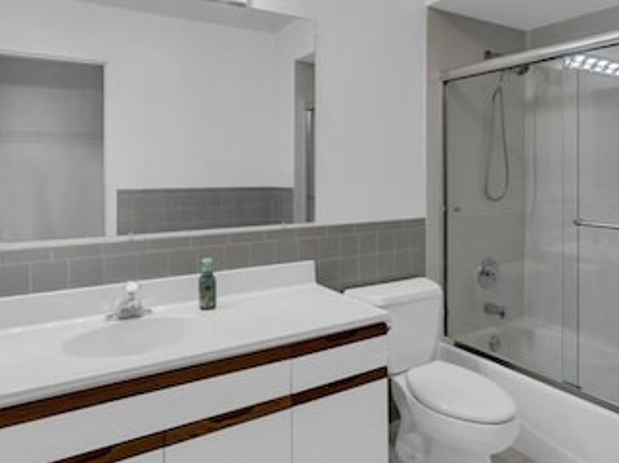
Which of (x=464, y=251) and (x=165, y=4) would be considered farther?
(x=464, y=251)

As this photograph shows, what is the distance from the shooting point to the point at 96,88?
1808 mm

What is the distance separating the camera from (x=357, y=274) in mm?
2368

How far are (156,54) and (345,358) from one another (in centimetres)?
134

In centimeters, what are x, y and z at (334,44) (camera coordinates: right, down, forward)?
(12, -88, 220)

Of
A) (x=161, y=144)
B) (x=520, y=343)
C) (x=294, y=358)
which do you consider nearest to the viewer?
(x=294, y=358)

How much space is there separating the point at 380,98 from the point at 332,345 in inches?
49.9

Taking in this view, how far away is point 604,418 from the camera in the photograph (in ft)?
6.35

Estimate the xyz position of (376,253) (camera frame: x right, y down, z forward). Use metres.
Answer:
(0.35, 0.10, 2.42)

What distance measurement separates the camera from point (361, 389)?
5.85 feet

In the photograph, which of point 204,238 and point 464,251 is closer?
point 204,238

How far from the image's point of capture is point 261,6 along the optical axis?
6.65 feet

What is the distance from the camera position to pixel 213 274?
194 cm

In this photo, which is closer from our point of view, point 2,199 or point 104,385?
point 104,385

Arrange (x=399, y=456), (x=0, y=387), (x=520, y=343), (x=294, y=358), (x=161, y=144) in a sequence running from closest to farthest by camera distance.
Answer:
(x=0, y=387) < (x=294, y=358) < (x=161, y=144) < (x=399, y=456) < (x=520, y=343)

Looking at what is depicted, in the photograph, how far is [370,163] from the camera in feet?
7.76

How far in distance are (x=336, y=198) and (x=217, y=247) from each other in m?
0.60

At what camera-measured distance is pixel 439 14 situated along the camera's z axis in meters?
2.49

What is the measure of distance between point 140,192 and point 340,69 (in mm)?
1036

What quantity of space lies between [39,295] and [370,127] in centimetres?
152

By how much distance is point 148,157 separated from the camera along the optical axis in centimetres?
191

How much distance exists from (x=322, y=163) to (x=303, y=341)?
89 centimetres

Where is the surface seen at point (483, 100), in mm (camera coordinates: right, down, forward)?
(1015, -766, 2655)
